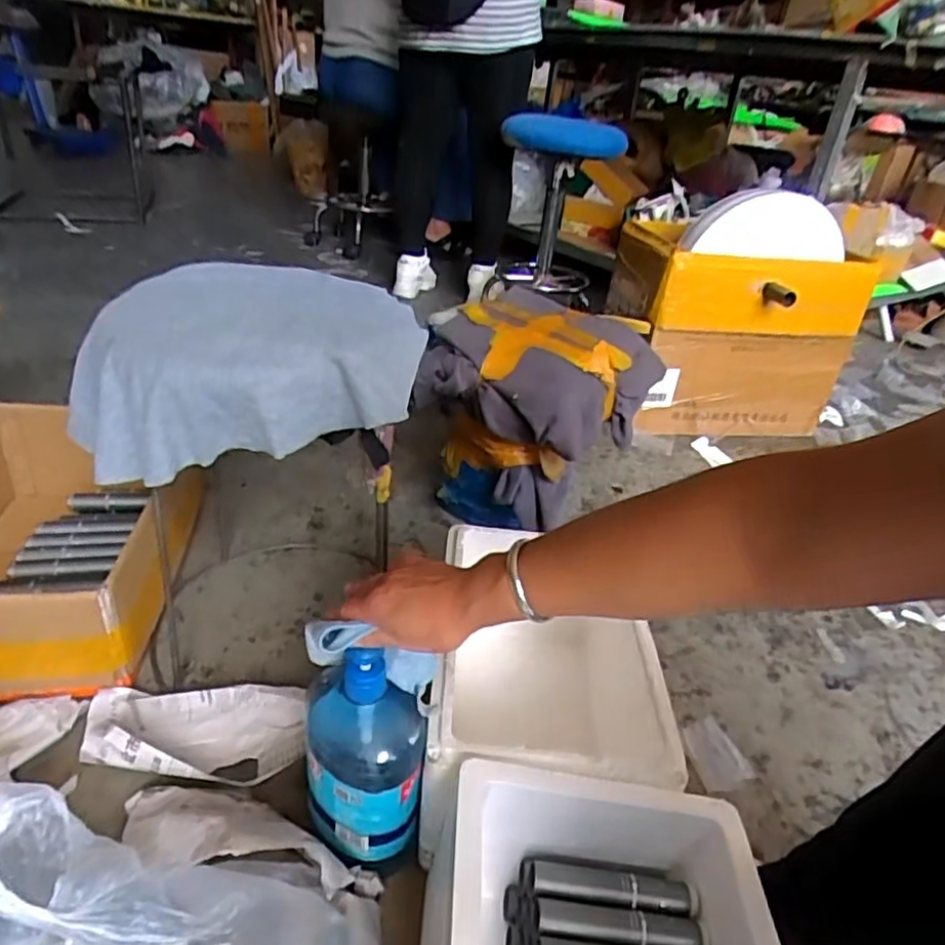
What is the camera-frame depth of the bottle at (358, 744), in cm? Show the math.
Opposite edges: (368, 648), (368, 865)
True size across the view ~ 18.8 cm
Size in the image = 865 - 648 = 217 px
Focal length ~ 670 px
Depth = focal length * true size / size in the image = 670 * 18.8 / 217 = 58.0 cm
